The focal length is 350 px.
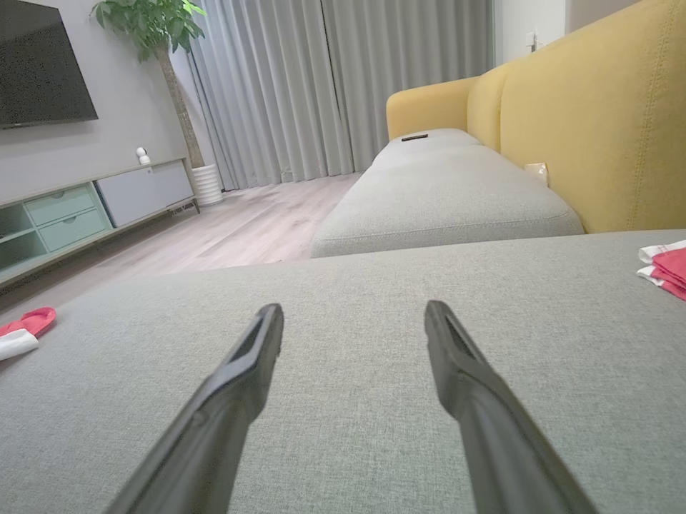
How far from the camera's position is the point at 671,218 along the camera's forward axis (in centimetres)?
54.7

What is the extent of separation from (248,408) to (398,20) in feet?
13.414

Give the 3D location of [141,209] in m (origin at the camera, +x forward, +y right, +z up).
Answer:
(2.629, -1.483, 0.347)

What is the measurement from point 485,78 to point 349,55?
6.834ft

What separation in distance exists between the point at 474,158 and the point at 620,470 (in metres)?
1.143

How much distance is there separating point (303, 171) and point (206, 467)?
4245 mm

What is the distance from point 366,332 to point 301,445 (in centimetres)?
11.5

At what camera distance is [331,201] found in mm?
2806

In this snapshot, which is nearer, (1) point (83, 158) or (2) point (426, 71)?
(1) point (83, 158)

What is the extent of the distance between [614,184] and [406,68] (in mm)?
3448

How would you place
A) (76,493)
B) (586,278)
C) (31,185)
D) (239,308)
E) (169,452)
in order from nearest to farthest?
(169,452) < (76,493) < (586,278) < (239,308) < (31,185)

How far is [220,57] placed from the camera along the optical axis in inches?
152.24

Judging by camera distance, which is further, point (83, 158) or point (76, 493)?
point (83, 158)

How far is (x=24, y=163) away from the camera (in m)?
2.253

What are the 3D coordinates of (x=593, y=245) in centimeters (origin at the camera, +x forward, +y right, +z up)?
(40.8, 29.6, 1.3)

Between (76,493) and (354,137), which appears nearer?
(76,493)

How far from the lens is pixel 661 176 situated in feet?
1.750

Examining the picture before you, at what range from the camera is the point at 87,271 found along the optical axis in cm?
214.7

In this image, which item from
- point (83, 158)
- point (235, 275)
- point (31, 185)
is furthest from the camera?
point (83, 158)

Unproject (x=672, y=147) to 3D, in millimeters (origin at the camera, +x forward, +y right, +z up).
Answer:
(514, 494, 166)

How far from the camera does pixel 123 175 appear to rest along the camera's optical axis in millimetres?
2507

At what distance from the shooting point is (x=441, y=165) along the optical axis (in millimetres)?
1133

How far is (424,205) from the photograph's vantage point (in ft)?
2.538
